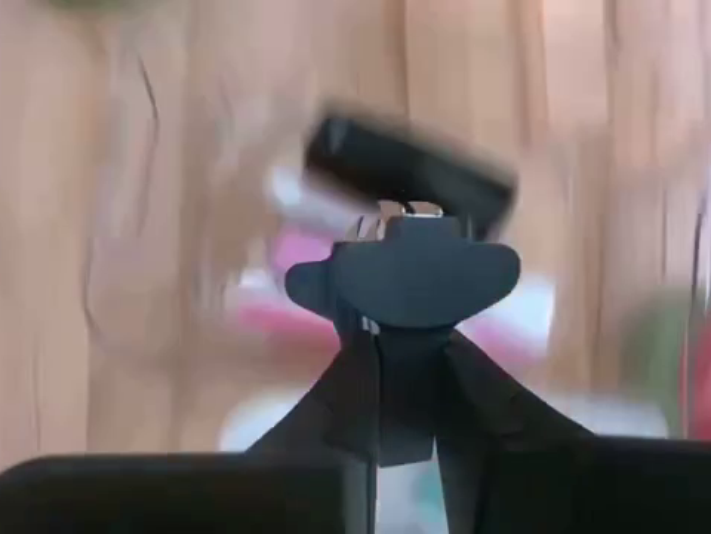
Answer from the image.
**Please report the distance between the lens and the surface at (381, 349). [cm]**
Roughly 9.6 centimeters from the viewpoint.

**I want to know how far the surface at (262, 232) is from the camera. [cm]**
Depth: 28.7 centimeters.

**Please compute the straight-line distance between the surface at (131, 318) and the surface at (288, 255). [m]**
roughly 0.099 meters

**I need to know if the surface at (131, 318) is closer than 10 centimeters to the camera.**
no

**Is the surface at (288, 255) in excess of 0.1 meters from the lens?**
yes

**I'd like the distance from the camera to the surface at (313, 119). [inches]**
Estimated at 11.8 inches.

